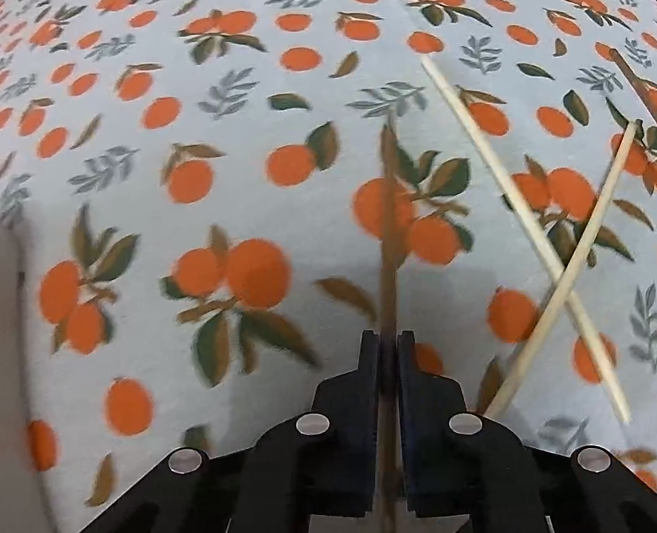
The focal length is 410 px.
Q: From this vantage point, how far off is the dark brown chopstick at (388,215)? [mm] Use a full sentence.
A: The picture puts the dark brown chopstick at (388,215) at a depth of 156 mm.
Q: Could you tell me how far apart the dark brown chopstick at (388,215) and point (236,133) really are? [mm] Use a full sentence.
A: The 3D distance between the dark brown chopstick at (388,215) and point (236,133) comes to 79 mm.
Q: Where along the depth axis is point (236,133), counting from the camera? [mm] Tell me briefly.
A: The range from the camera to point (236,133) is 176 mm.
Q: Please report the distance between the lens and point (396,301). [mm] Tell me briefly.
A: Point (396,301) is at a depth of 142 mm.
